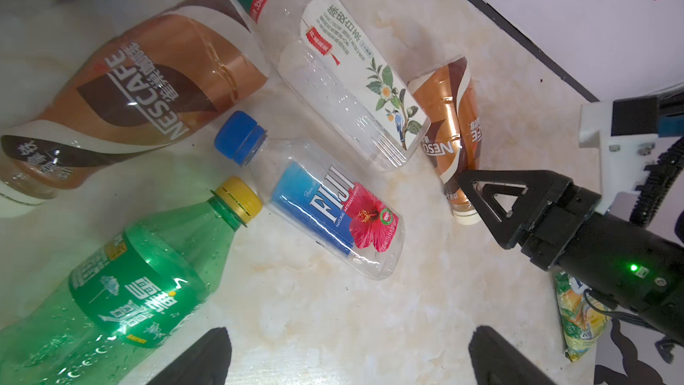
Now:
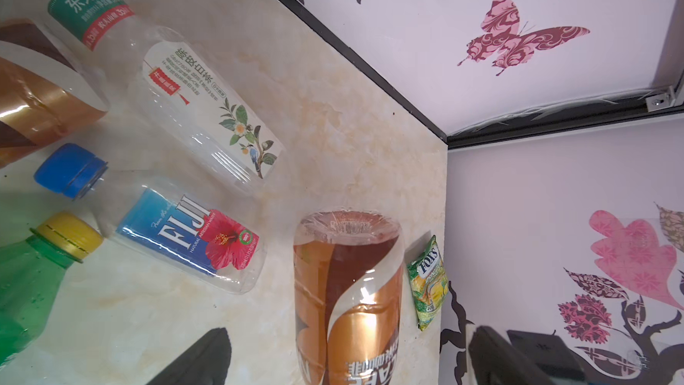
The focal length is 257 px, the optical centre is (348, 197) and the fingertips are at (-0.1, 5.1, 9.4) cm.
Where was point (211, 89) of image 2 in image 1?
[359, 48]
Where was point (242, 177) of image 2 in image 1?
[385, 149]
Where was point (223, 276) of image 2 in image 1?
[364, 257]
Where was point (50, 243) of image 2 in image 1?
[225, 205]
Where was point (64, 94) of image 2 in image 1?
[240, 57]
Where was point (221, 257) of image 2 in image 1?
[363, 235]
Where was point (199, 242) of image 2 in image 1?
[344, 217]
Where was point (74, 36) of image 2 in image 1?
[243, 7]
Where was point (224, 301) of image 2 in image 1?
[355, 285]
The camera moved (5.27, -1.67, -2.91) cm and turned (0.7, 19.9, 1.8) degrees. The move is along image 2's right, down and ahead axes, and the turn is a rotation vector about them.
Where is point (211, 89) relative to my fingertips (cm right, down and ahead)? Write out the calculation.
Match in image 1: (359, 48)
Lens distortion: small
Without the rotation = (359, 48) rotated by (-0.7, -19.9, -1.8) degrees = (262, 46)
Shift in x = 262 − 211 = 51 px
Pixels from centre = 262 − 348 = -86 px
Depth = (focal length × move right − pixels from centre × move ahead) / shift = (257 × 5.27 − (-86) × (-2.91)) / 51 = (1354.39 − 250.26) / 51 = 1104.13 / 51 = 21.6 cm
Right of the camera ≈ -11.5 cm
Down from the camera ≈ -8.5 cm
Offset = (right, down, depth) − fingertips = (-11.5, -8.5, 21.6) − (-0.1, 5.1, 9.4) = (-11.4, -13.6, 12.2) cm
Is that point where the fingertips would close? no
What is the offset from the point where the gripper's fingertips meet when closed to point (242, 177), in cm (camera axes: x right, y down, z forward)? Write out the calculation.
Match in image 1: (385, 149)
Lens distortion: small
Without the rotation = (385, 149) rotated by (-0.7, -19.9, -1.8) degrees = (293, 152)
Shift in x = 293 − 242 = 51 px
Pixels from centre = 293 − 348 = -55 px
Depth = (focal length × move right − pixels from centre × move ahead) / shift = (257 × 5.27 − (-55) × (-2.91)) / 51 = (1354.39 − 160.05) / 51 = 1194.34 / 51 = 23.4 cm
Right of the camera = (x − centre x) × depth / focal length = (242 − 348) × 23.4 / 257 = -9.7 cm
Down from the camera = (y − centre y) × depth / focal length = (177 − 197) × 23.4 / 257 = -1.8 cm
Offset = (right, down, depth) − fingertips = (-9.7, -1.8, 23.4) − (-0.1, 5.1, 9.4) = (-9.6, -6.9, 14.0) cm
Is that point where the fingertips would close? no
